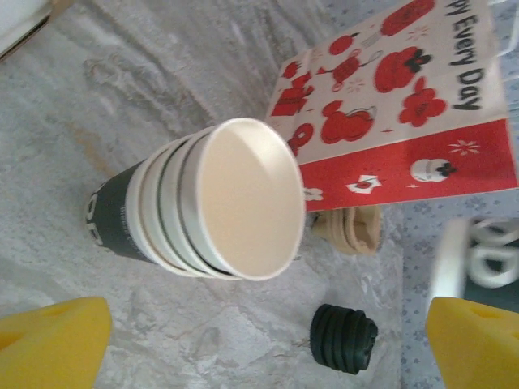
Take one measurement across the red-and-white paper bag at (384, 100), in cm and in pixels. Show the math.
True span ≈ 23.0 cm
Endpoints: (373, 17), (398, 201)
Span in the image = √((398 - 373)² + (201 - 17)²) = 186 px
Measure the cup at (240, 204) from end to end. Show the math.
True span ≈ 8.2 cm
Endpoints: (240, 118), (240, 276)
Span in the image = 276 - 118 = 158 px
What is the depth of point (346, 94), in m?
0.356
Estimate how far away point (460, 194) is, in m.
0.335
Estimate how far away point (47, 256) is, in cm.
23.0
